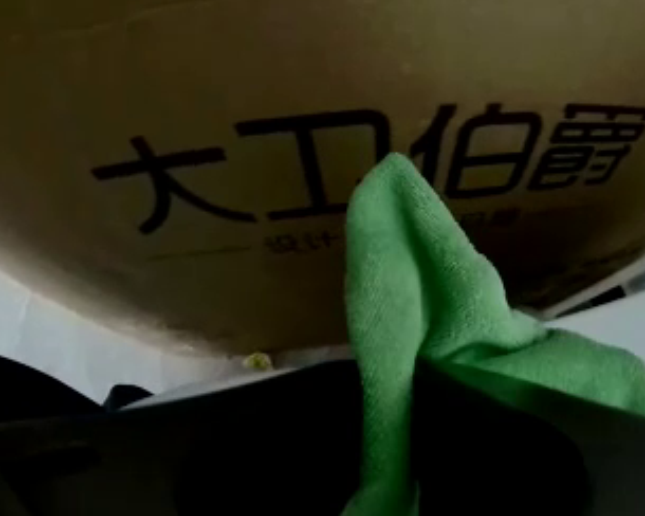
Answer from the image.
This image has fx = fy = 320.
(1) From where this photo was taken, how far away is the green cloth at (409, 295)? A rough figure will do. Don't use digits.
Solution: ten centimetres
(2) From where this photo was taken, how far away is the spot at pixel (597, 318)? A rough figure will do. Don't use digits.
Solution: ten centimetres
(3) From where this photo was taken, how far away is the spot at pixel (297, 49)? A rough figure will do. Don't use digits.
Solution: eleven centimetres
